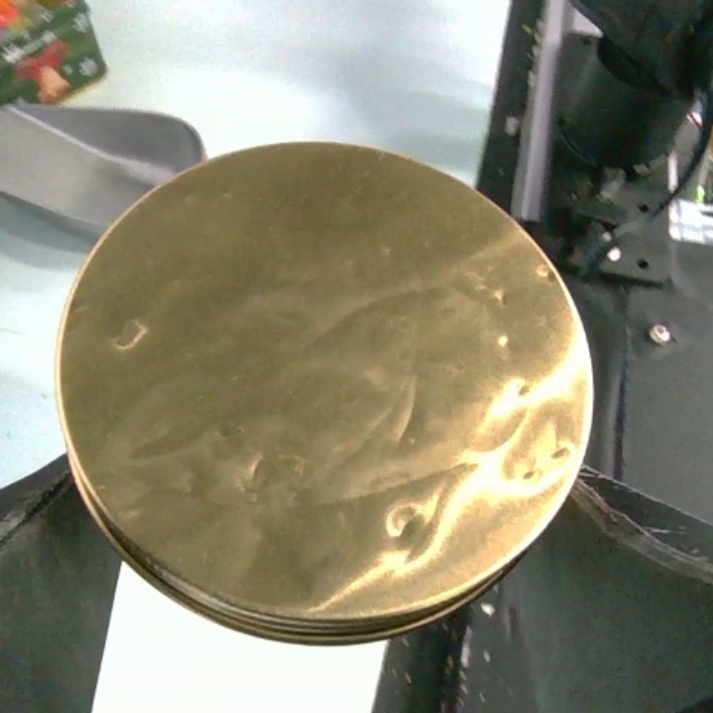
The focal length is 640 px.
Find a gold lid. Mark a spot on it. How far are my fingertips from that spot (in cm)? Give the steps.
Where the fingertips would meet: at (319, 433), depth ~ 14.9 cm
Gold lid: at (327, 375), depth ~ 9.5 cm
Ahead = object depth - fingertip depth = 9.5 - 14.9 = -5.4 cm
Right of the fingertips ~ 0.2 cm
Down from the fingertips ~ -1.5 cm
Distance = sqrt(ahead**2 + right**2 + down**2) = sqrt((-5.4)**2 + 0.2**2 + (-1.5)**2) = 5.6 cm
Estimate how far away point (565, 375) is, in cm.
9.8
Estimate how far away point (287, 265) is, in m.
0.103
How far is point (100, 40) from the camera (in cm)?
43.8
